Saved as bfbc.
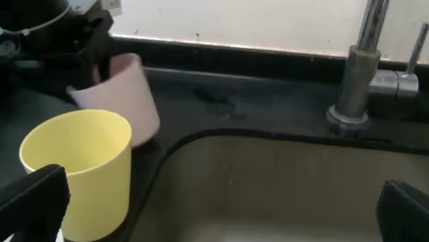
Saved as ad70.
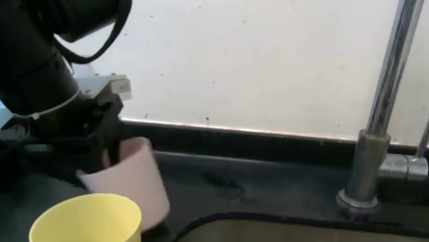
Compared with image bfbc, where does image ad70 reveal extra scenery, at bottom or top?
top
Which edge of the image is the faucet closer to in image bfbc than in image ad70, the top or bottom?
top
